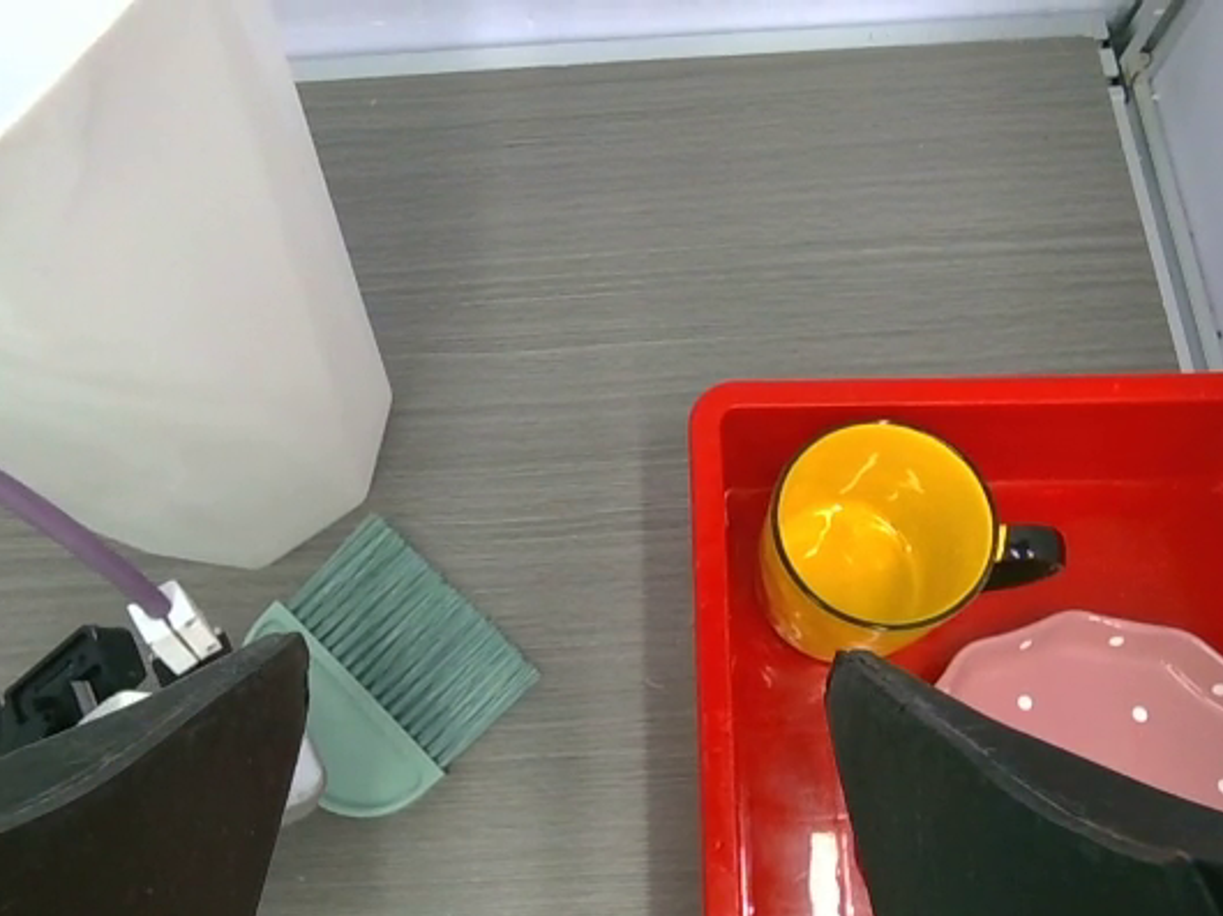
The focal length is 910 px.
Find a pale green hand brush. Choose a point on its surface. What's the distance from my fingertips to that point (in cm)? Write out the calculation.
Where the fingertips would meet: pixel (563, 662), depth ~ 14.9 cm
Pale green hand brush: pixel (416, 674), depth ~ 43.4 cm
Forward = object depth - fingertip depth = 43.4 - 14.9 = 28.5 cm
Right of the fingertips ~ -7.6 cm
Down from the fingertips ~ 4.1 cm
Distance = sqrt(forward**2 + right**2 + down**2) = sqrt(28.5**2 + (-7.6)**2 + 4.1**2) = 29.8 cm
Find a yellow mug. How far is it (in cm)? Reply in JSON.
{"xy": [882, 536], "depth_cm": 42.6}
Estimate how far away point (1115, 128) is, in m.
0.513
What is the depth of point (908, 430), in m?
0.366
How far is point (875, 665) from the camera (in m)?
0.131
